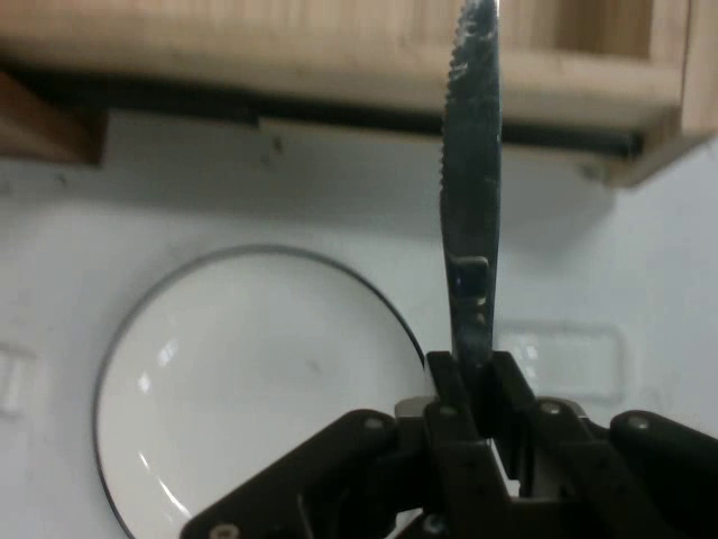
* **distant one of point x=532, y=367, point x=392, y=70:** Point x=532, y=367.
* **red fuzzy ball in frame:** NO.
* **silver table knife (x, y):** x=471, y=170
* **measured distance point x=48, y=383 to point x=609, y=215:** 325 mm.
